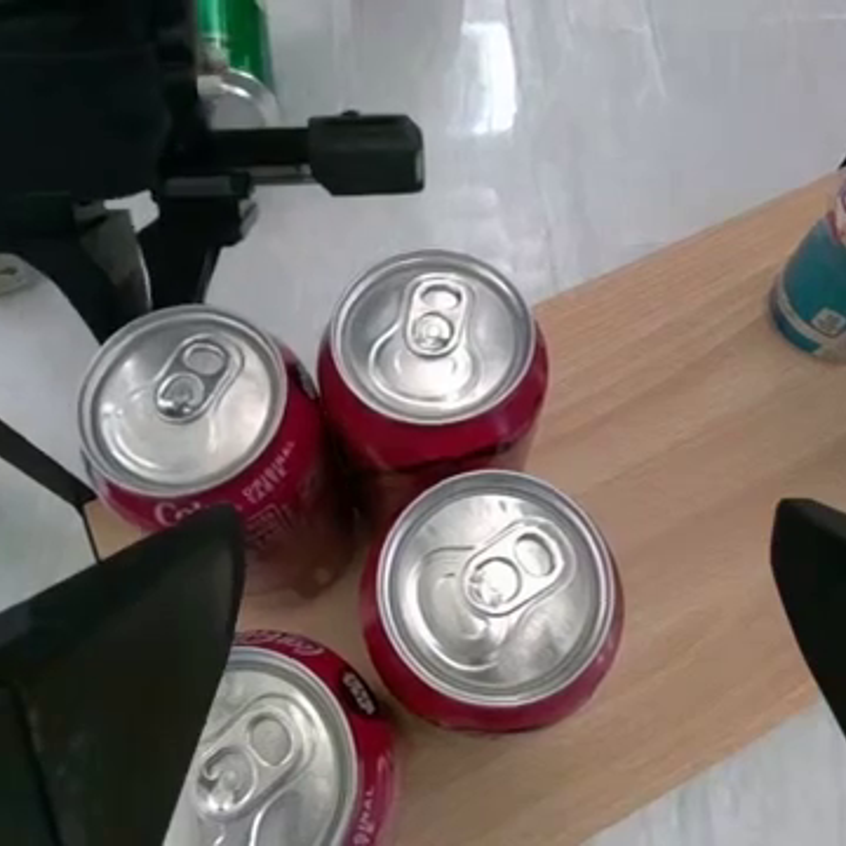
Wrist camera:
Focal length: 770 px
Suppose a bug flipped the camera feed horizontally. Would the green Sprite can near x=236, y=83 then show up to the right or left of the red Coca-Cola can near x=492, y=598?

right

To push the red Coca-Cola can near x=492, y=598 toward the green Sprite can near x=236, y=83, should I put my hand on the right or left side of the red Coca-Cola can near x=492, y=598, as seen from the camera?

right

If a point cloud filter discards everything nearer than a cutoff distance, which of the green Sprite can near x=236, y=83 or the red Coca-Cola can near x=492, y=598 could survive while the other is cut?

the green Sprite can

